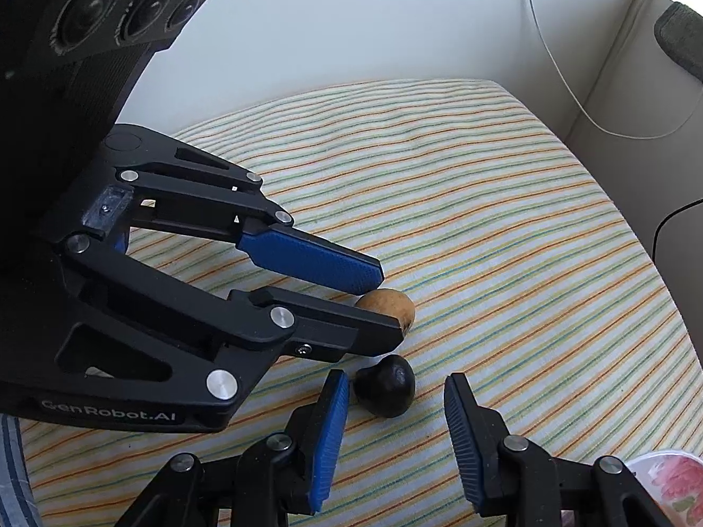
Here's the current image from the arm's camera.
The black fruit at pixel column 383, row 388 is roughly 2.3 cm across.
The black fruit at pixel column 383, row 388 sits 11.5 cm from the camera.
